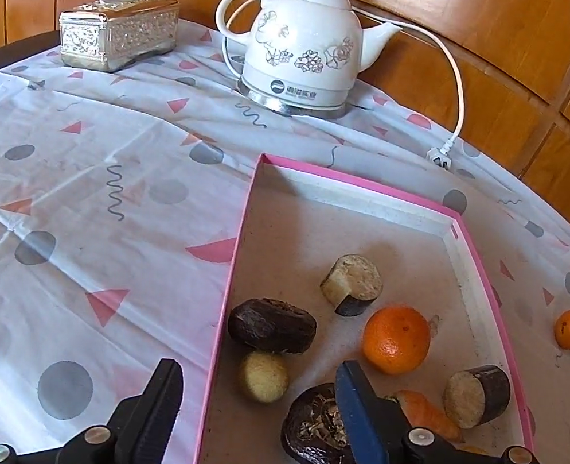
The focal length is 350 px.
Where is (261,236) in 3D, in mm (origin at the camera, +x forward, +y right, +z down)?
(243, -16, 3)

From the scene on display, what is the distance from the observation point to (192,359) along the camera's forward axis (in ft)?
0.549

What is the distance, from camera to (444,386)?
192 mm

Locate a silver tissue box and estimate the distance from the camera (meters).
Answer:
(118,31), 0.401 meters

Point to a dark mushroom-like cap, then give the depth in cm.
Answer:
(311, 434), 13.3 cm

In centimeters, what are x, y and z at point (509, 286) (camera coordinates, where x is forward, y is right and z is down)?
(30.0, 22.8, 4.8)

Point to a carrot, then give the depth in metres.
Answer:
(426, 410), 0.156 metres

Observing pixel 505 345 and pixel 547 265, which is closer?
pixel 505 345

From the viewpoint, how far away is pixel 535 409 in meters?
0.200

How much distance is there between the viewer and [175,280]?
0.202 m

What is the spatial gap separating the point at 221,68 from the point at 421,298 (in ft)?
1.433

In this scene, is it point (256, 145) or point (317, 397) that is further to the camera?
point (256, 145)

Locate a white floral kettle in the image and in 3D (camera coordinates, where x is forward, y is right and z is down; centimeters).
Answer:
[307,45], at (37.0, 2.9, -21.8)

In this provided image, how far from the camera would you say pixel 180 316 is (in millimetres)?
184

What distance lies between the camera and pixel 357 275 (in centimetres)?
20.8

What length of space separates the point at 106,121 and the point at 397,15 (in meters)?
0.431

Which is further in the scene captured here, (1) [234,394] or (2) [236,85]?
(2) [236,85]

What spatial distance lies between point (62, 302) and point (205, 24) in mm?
607

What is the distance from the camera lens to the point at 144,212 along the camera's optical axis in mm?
239

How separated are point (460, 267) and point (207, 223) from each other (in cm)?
20.9

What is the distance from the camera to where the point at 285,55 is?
380 millimetres
